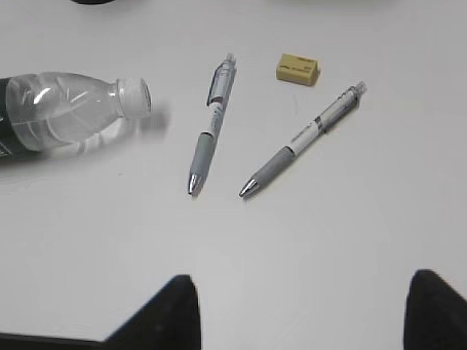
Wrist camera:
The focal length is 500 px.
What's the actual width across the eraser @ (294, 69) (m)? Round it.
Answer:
I'd say 0.02 meters.
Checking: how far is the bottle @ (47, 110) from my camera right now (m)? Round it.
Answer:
It's 0.38 meters away.
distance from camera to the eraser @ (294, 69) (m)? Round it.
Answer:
That's 0.43 meters.
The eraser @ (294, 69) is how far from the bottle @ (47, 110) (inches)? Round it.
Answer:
Roughly 8 inches.
